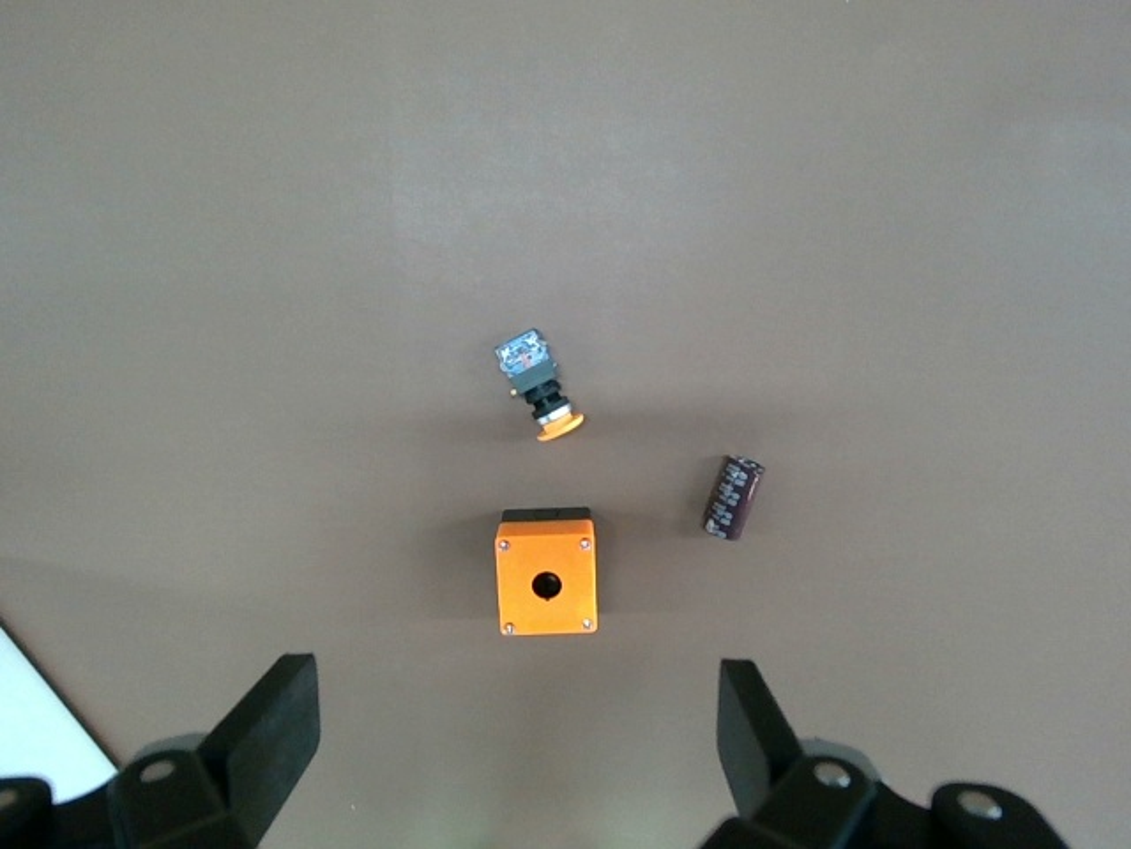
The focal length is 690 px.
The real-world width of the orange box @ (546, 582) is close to 7 centimeters.
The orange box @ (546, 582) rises 6 centimeters from the table.
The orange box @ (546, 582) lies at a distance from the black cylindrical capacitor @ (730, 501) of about 15 centimeters.
